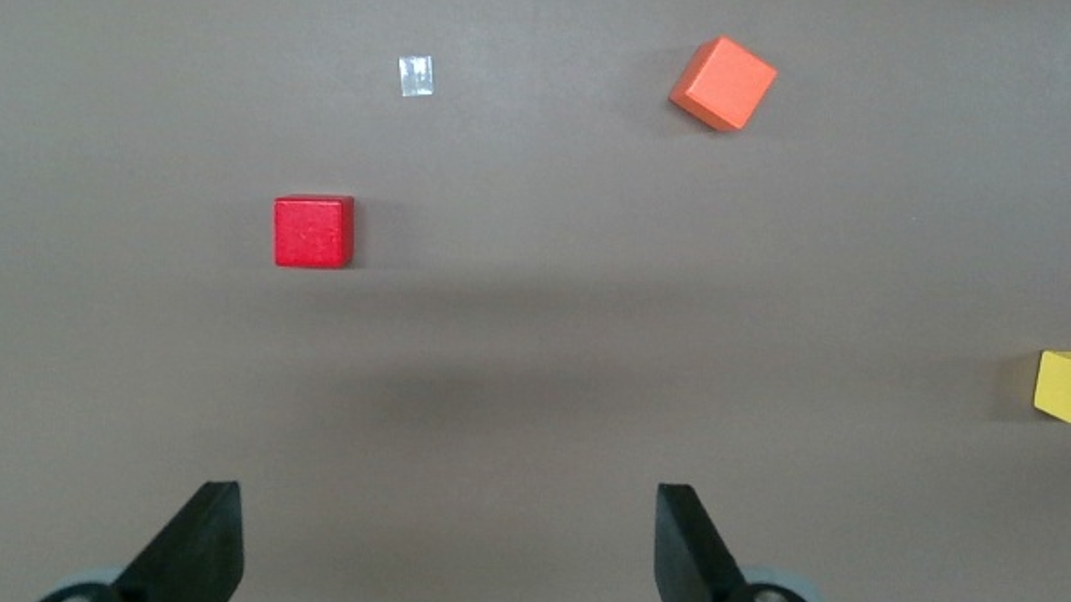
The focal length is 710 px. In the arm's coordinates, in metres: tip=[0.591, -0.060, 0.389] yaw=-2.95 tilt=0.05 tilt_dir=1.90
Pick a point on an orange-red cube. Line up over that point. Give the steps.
Orange-red cube: at (721, 86)
Where the gripper would land: (479, 242)
Error right in the picture: about 0.176 m
Error up in the picture: about 0.116 m
Picture right, in the arm's axes = (cos(yaw), sin(yaw)) = (cos(-2.95), sin(-2.95)) = (-0.982, -0.190)
Picture up, in the arm's axes = (-sin(yaw), cos(yaw)) = (0.190, -0.982)
Move = error right * picture right + error up * picture up = 0.176 * (-0.982, -0.190) + 0.116 * (0.190, -0.982) = (-0.151, -0.147) m
Target = tip + move = (0.591, -0.060) + (-0.151, -0.147) = (0.440, -0.207) m
Distance to move = sqrt((-0.151)^2 + (-0.147)^2) = 0.211 m
Lined up before moving (within 0.02 m)? 0.211 >= 0.02, so no
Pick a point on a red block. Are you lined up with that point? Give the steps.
Red block: at (311, 225)
Where the gripper would land: (479, 242)
Error right in the picture: about -0.118 m
Error up in the picture: about 0.023 m
Picture right, in the arm's axes = (cos(yaw), sin(yaw)) = (cos(-2.95), sin(-2.95)) = (-0.982, -0.190)
Picture up, in the arm's axes = (-sin(yaw), cos(yaw)) = (0.190, -0.982)
Move = error right * picture right + error up * picture up = -0.118 * (-0.982, -0.190) + 0.023 * (0.190, -0.982) = (0.120, 0.000) m
Target = tip + move = (0.591, -0.060) + (0.120, 0.000) = (0.711, -0.060) m
Distance to move = sqrt(0.120^2 + 0.000^2) = 0.120 m
Lined up (within 0.02 m)? 0.120 >= 0.02, so no
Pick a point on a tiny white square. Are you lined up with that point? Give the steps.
Tiny white square: at (420, 64)
Where the gripper would land: (479, 242)
Error right in the picture: about -0.042 m
Error up in the picture: about 0.140 m
Picture right, in the arm's axes = (cos(yaw), sin(yaw)) = (cos(-2.95), sin(-2.95)) = (-0.982, -0.190)
Picture up, in the arm's axes = (-sin(yaw), cos(yaw)) = (0.190, -0.982)
Move = error right * picture right + error up * picture up = -0.042 * (-0.982, -0.190) + 0.140 * (0.190, -0.982) = (0.068, -0.130) m
Target = tip + move = (0.591, -0.060) + (0.068, -0.130) = (0.659, -0.190) m
Distance to move = sqrt(0.068^2 + (-0.130)^2) = 0.147 m
Lined up (within 0.02 m)? 0.147 >= 0.02, so no
